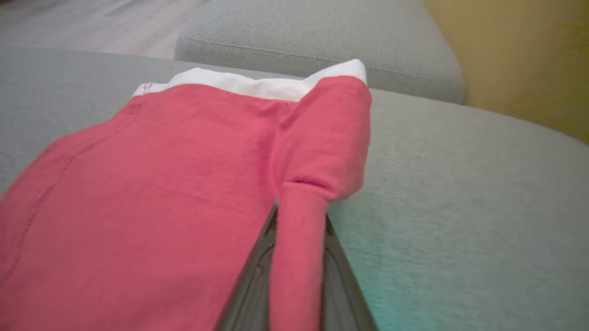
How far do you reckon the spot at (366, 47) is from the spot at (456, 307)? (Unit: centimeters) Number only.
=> 40.6
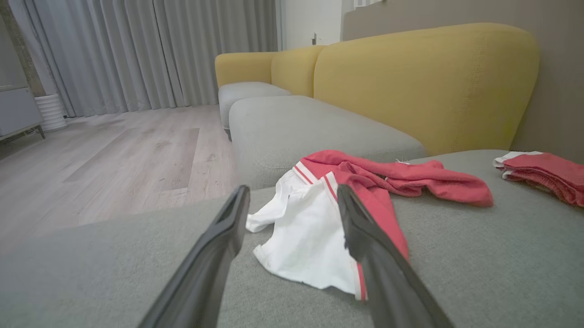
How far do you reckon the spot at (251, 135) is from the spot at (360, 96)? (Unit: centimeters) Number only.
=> 60.8
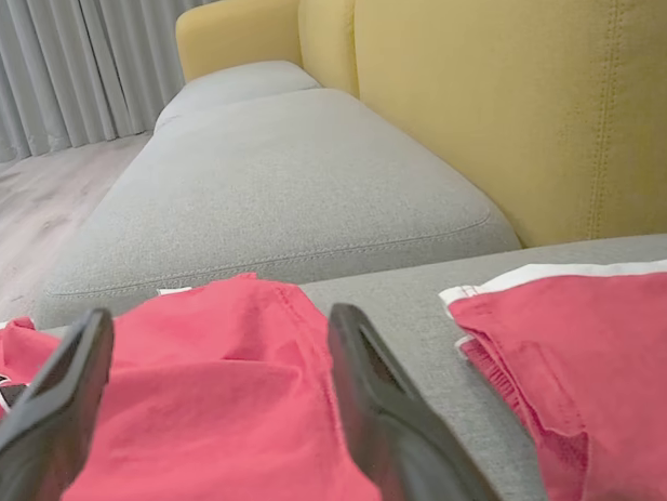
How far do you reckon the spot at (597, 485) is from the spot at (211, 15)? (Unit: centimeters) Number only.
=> 277.5
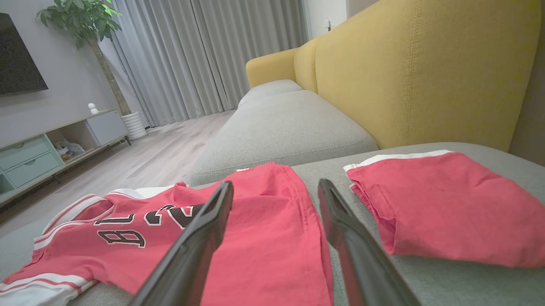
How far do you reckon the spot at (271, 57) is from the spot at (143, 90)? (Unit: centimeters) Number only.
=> 231.1
